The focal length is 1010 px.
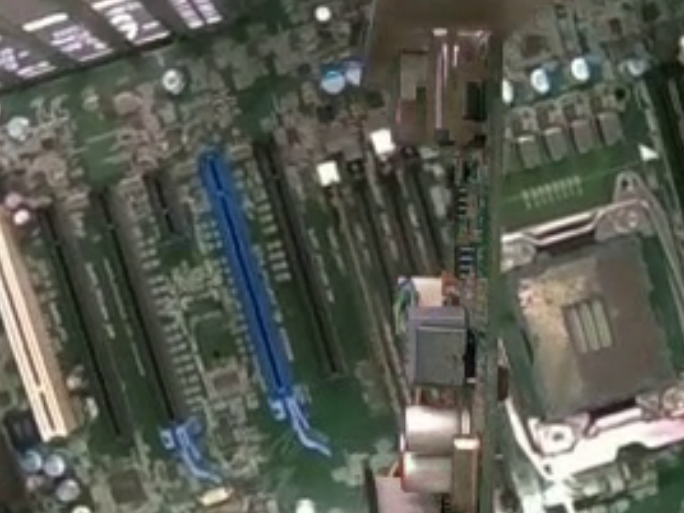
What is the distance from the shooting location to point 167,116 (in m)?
0.368

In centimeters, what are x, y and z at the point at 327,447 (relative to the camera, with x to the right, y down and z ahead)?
(-0.5, 7.0, 36.3)

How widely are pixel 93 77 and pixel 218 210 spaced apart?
6.8 centimetres

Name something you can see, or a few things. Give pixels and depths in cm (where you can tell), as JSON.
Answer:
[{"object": "motherboard", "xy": [322, 266], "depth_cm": 36.7}, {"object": "gpu", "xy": [432, 366]}]

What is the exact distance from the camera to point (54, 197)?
1.208ft

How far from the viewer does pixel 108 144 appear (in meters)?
0.368

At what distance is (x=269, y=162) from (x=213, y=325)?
2.49 inches

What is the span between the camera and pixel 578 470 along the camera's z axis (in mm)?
361

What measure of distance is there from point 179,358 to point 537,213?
141 millimetres

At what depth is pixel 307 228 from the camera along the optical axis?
0.367 metres

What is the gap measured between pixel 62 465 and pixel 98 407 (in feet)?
0.082

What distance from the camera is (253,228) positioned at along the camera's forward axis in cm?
36.8

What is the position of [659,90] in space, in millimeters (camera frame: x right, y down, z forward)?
(115, -60, 365)

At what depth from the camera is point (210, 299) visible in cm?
36.9

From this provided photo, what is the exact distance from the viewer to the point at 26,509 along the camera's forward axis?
1.199 feet
